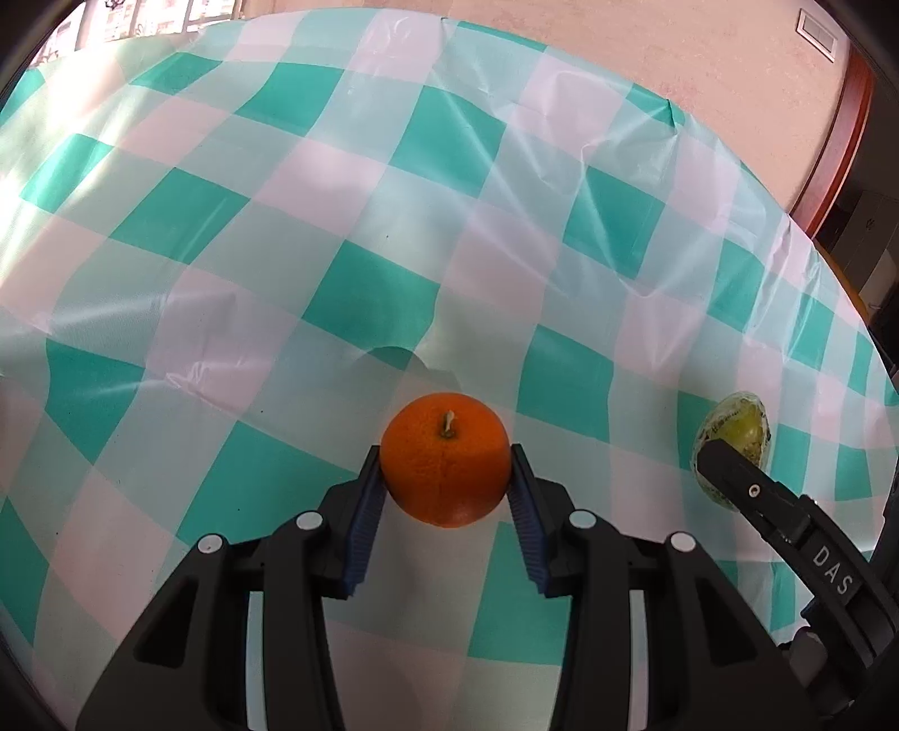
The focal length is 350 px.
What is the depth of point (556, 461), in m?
0.15
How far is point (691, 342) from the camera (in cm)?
19.3
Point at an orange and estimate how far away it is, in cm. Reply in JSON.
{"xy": [444, 447], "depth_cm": 9.6}
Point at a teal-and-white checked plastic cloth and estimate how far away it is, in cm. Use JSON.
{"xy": [267, 232], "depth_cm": 13.9}
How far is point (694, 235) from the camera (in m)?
0.17
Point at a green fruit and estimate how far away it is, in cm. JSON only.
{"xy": [738, 420], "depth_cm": 11.4}
